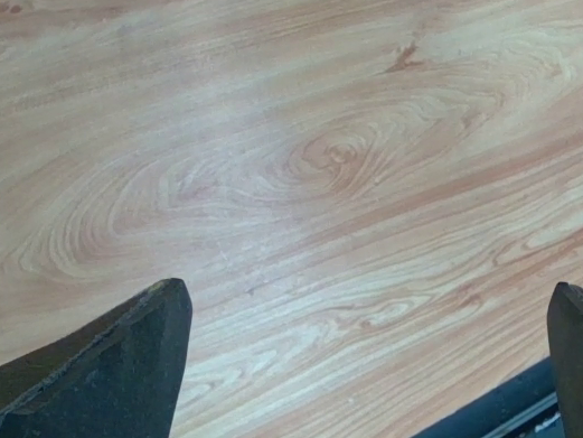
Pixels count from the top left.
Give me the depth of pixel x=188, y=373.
35.3 centimetres.

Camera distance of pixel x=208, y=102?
34.7 centimetres.

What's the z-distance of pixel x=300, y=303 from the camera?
37.4 centimetres.

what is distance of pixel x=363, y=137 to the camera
38.1 centimetres.

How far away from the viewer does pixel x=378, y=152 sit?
38.6 centimetres.

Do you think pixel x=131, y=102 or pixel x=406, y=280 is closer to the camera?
Pixel x=131, y=102.

